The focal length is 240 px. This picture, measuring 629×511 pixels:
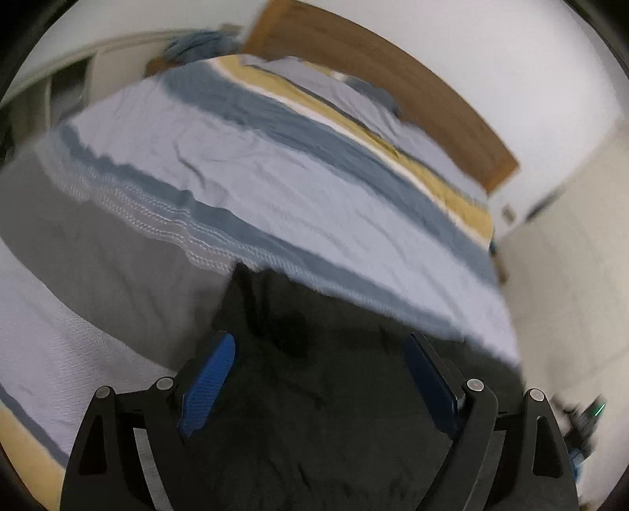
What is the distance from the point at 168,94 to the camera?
1.421 ft

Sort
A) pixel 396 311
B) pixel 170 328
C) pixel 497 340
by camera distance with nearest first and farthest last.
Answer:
pixel 170 328, pixel 396 311, pixel 497 340

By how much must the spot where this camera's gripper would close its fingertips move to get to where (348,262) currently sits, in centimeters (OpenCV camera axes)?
(5.6, -4.3, 31.7)

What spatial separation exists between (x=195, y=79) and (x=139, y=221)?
61.1 centimetres

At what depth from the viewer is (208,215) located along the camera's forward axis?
1.132ft

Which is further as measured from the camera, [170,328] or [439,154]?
[439,154]

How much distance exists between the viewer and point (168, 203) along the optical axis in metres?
0.314

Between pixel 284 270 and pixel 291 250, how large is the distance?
4.4 centimetres

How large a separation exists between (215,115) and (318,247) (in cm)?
46.3

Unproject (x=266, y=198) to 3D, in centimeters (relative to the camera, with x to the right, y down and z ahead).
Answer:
(-9.7, -12.7, 42.9)

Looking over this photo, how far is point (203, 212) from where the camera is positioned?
1.121 ft

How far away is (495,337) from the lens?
615mm

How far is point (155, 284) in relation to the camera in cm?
24.7

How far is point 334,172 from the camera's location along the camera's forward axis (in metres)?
0.608

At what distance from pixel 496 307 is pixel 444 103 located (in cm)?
111.1

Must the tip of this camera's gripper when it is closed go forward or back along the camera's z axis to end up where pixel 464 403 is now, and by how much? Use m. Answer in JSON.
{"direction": "back", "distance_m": 0.068}

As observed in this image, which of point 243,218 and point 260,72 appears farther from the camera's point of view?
point 260,72

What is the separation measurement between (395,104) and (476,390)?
142.2 cm

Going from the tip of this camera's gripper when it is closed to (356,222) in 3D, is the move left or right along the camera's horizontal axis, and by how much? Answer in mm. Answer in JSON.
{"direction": "right", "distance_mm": 84}

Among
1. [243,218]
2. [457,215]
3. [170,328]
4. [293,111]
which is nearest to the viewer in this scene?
[170,328]

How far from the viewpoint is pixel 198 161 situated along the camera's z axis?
0.393m

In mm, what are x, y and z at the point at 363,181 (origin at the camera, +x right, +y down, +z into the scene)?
(128, -250, 663)

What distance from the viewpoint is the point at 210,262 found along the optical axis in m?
0.307

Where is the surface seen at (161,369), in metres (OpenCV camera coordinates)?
(-0.170, 0.111, 0.204)

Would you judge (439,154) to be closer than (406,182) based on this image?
No

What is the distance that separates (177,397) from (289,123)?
2.538ft

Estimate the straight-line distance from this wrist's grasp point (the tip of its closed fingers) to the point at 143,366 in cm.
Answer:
21.2
